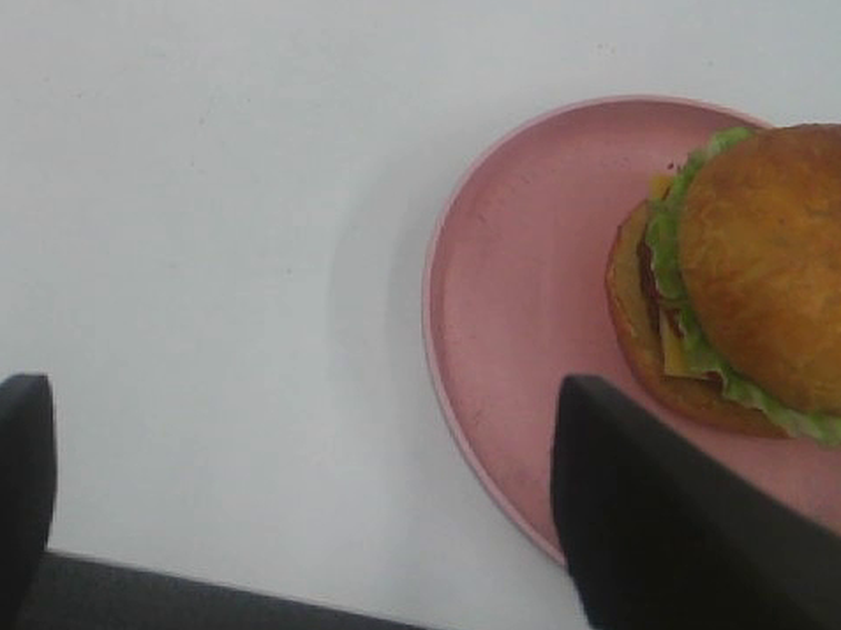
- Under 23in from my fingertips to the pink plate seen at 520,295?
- yes
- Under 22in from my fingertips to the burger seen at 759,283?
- yes
